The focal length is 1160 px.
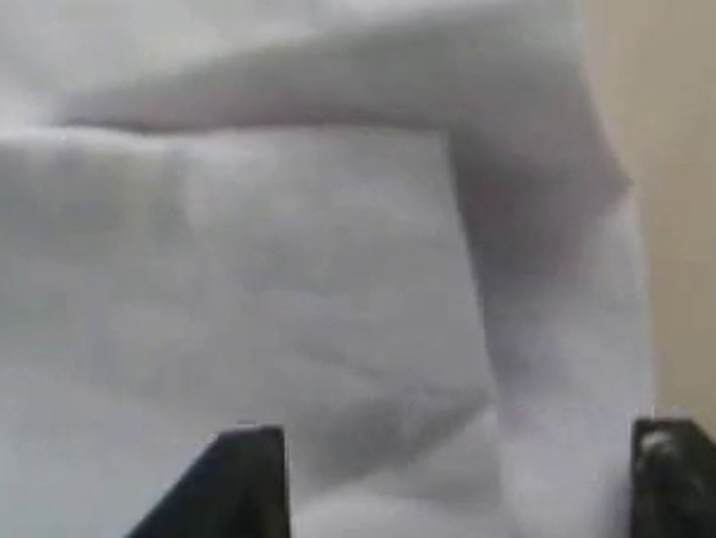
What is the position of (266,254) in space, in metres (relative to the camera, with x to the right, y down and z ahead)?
(-0.010, -0.002, 0.128)

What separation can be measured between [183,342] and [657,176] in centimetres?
5.6

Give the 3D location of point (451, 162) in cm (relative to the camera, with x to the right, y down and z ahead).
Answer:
(1.0, -1.1, 12.2)

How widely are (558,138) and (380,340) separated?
30 mm

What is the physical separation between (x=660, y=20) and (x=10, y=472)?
0.094 m

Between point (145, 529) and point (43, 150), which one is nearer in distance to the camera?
point (145, 529)

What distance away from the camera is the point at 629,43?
11.7 centimetres

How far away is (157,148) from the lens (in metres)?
0.127

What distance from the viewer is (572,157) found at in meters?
0.119

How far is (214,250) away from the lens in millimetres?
129

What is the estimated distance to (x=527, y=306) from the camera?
127mm

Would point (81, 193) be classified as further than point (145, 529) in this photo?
Yes

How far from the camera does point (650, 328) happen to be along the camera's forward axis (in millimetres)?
126

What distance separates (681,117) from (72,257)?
0.227 feet

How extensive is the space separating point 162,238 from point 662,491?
0.200ft

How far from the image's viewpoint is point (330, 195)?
0.405 ft

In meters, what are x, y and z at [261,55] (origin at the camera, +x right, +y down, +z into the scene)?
(-0.010, -0.022, 0.119)

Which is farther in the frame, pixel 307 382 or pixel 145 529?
pixel 307 382

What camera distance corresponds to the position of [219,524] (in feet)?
0.317

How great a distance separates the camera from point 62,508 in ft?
0.482
